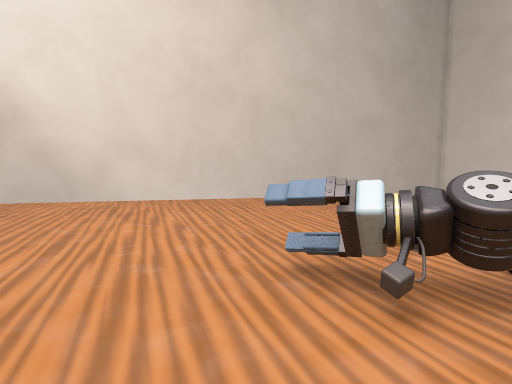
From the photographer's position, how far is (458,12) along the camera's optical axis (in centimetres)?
311.7

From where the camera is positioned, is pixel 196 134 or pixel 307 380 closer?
pixel 307 380

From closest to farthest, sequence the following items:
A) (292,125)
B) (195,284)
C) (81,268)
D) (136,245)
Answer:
(195,284)
(81,268)
(136,245)
(292,125)

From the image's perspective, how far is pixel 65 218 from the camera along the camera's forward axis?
0.863m

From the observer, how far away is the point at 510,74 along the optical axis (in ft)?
8.877

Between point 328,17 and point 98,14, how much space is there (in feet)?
5.847

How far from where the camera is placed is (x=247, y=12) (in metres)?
2.399

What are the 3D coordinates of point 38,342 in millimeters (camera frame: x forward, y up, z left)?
(260, -124, 179)

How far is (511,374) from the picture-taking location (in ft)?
0.753

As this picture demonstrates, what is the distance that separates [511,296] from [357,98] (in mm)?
2730

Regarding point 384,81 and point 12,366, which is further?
point 384,81

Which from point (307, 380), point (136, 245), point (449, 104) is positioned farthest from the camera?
point (449, 104)

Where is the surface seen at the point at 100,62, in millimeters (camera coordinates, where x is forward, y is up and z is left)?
(2049, 841, 1010)

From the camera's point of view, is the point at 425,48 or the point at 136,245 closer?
the point at 136,245

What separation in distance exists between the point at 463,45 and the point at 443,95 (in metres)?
0.477

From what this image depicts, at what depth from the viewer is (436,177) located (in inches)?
130.58

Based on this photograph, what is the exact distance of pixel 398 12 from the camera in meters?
2.955

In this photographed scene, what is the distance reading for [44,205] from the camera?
3.704 feet

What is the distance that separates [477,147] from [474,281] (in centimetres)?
315.7

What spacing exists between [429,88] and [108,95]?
2965 millimetres

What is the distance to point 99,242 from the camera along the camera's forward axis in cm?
60.1

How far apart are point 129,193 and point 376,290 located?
206.5 centimetres

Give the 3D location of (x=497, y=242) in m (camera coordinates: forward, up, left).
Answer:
(0.305, -0.049, -0.233)
